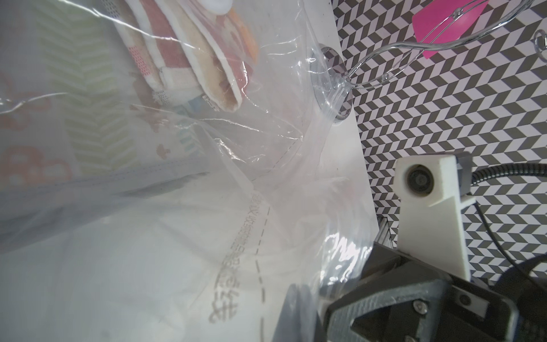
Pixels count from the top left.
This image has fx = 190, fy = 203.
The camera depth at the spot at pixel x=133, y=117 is 177 mm.
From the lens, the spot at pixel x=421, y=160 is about 127 mm away.
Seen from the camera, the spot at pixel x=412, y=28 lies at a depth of 447 mm.
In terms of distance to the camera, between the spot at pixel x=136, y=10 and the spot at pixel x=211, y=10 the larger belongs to the spot at pixel x=211, y=10.
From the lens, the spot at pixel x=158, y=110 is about 190 mm away.
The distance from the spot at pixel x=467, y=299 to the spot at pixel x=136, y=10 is 320 mm.
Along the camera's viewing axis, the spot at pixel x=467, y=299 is 112 mm out.
